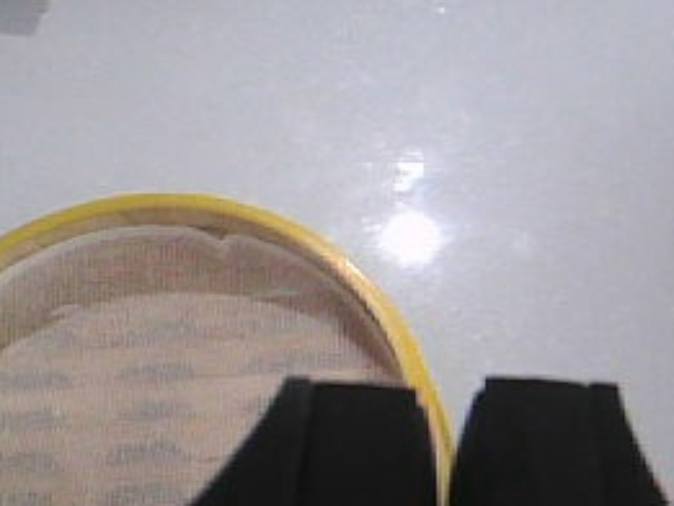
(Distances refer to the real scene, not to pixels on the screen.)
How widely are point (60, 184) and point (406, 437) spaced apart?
0.491 m

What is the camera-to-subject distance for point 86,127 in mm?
587

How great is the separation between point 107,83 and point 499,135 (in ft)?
0.612

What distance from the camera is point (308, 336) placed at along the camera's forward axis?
1.597 feet

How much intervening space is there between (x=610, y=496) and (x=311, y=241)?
370 mm

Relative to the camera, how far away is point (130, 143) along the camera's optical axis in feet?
1.899

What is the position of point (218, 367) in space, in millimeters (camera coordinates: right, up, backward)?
(-45, -43, -489)

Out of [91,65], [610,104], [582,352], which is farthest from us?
[91,65]

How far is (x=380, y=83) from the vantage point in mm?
565

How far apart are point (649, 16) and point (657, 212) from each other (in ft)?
0.324

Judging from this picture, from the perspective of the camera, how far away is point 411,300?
0.516 m

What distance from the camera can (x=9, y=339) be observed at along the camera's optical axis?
509mm

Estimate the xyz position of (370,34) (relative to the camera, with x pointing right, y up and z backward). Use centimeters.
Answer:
(1.5, 10.0, -57.9)

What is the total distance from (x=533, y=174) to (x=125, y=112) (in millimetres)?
191

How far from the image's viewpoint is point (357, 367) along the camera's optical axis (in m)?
0.478

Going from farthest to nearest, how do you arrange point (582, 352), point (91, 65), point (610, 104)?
point (91, 65) → point (610, 104) → point (582, 352)

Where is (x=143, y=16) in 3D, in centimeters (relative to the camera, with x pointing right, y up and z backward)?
(-9.2, 11.3, -60.9)

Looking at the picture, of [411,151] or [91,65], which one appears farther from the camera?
[91,65]

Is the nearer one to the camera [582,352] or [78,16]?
[582,352]

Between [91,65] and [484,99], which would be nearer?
[484,99]

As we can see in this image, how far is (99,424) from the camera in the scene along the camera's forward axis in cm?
48.9

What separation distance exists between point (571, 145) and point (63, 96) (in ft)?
0.778

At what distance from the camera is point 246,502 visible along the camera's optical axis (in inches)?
3.66
